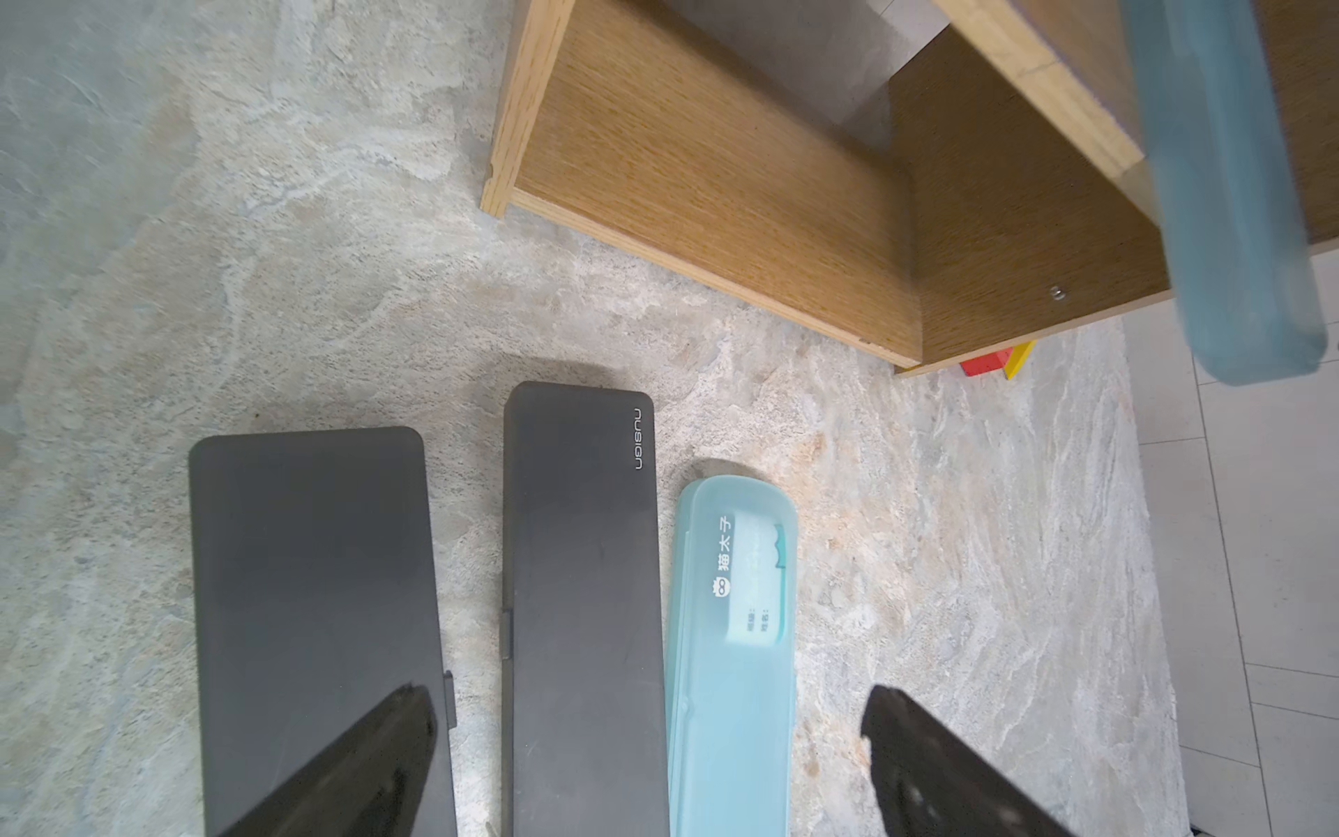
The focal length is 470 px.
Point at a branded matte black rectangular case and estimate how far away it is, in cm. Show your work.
Pixel: (583, 652)
Endpoints: (503, 610), (659, 609)
Size in the image = sqrt((659 - 503)^2 + (610 - 609)^2) = 156 px
Actual size ≈ 6.9 cm
Depth = focal length * actual size / size in the image = 470 * 6.9 / 156 = 20.8 cm
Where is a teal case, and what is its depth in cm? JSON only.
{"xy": [736, 527], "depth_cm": 24.8}
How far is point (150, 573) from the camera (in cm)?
15.5
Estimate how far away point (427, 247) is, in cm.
21.0
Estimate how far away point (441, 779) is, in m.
0.165
